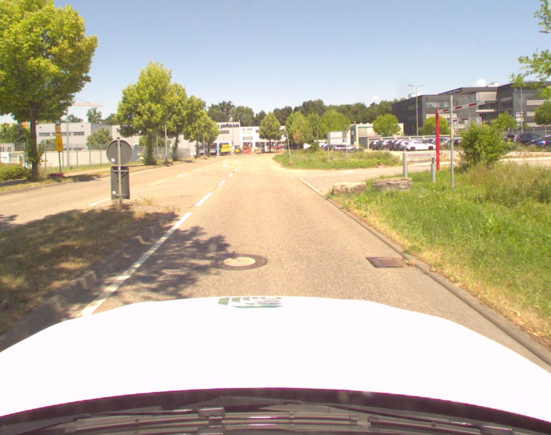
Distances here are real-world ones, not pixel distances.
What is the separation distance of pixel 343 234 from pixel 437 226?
150 centimetres

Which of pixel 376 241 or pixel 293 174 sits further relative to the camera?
pixel 293 174

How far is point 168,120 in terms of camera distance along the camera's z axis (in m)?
35.7

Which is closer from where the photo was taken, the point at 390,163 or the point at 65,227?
the point at 65,227

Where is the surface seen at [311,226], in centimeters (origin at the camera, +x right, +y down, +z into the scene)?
(65, 15, 802)

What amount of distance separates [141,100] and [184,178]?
14.1 m

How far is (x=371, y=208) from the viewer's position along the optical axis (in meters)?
9.43

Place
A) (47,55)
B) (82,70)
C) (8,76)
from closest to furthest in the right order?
(8,76)
(47,55)
(82,70)

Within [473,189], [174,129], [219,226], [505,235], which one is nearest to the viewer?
[505,235]

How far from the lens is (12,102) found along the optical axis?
13.6 metres

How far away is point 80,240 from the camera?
5879 mm

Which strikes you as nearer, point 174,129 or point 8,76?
point 8,76

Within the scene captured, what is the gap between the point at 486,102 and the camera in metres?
13.9

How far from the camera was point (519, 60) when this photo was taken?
7.10m

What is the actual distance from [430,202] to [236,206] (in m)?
4.65

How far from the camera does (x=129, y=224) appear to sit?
24.0 feet

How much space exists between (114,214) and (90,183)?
35.7ft

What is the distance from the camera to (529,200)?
8.10m

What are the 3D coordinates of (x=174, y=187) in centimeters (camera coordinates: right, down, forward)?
(-419, -121, 1596)

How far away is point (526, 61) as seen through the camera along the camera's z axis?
7146 mm

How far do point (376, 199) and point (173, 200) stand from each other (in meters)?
5.73

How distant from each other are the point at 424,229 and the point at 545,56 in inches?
172

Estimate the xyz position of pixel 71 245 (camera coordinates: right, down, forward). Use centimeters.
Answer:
(-292, 38, 561)
